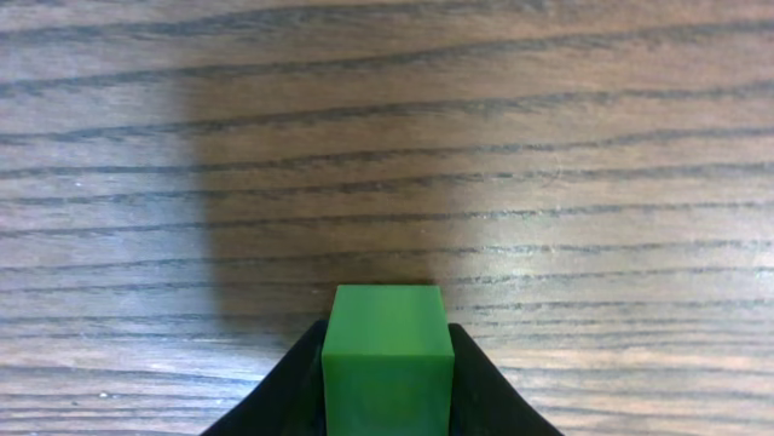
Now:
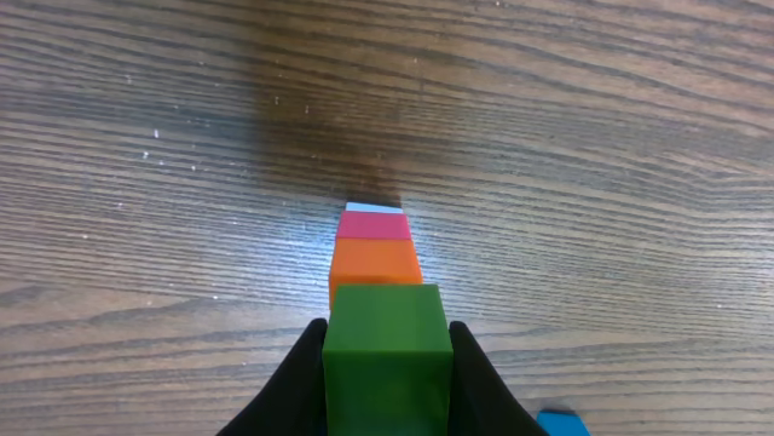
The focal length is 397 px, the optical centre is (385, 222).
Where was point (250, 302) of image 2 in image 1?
out of view
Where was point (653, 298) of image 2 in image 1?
out of view
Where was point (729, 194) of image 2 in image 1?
out of view
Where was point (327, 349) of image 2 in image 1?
on the gripper
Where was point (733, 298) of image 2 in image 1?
out of view
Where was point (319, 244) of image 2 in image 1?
out of view
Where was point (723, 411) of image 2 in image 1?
out of view
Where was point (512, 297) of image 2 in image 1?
out of view
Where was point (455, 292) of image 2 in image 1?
out of view
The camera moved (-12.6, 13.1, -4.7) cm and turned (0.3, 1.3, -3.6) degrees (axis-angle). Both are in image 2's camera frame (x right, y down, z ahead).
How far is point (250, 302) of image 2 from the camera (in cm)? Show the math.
Same point in image 1: out of view, so can't triangulate
Depth ≈ 19.7 cm
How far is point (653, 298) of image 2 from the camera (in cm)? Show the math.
Same point in image 1: out of view, so can't triangulate
Depth ≈ 20.6 cm
